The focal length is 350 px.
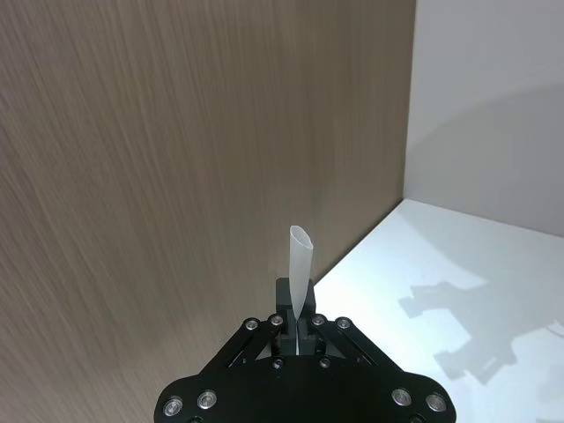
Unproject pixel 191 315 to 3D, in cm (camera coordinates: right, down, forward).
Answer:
(-9.1, 10.3, 35.1)

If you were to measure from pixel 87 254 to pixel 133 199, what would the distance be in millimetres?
52

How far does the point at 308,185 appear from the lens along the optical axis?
448 millimetres

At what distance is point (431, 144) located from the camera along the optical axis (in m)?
0.628

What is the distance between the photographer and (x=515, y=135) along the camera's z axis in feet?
1.759

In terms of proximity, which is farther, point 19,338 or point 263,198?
point 263,198

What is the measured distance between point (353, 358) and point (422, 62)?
566 mm

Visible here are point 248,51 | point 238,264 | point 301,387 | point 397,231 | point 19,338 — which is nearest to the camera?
point 301,387

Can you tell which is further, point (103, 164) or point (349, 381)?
point (103, 164)

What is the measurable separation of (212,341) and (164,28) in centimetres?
31.0

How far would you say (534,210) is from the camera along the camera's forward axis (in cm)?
56.9

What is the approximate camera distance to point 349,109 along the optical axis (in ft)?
1.550

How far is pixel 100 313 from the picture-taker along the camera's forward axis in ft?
0.900

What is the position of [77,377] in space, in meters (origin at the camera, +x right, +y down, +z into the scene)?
(-0.163, 0.131, 0.274)

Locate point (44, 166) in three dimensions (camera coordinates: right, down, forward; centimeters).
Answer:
(-15.1, -3.0, 21.8)

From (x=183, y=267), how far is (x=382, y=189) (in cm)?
41.7

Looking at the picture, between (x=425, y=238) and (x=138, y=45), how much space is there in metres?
0.525

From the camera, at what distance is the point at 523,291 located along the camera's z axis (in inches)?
18.48

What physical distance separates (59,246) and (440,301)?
44.8 centimetres

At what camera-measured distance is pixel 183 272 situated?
1.081 ft

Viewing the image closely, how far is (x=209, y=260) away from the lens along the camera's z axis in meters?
0.350

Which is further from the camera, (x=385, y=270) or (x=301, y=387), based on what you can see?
(x=385, y=270)

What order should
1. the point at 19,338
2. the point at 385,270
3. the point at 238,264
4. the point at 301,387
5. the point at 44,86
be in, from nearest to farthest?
the point at 301,387 < the point at 44,86 < the point at 19,338 < the point at 238,264 < the point at 385,270
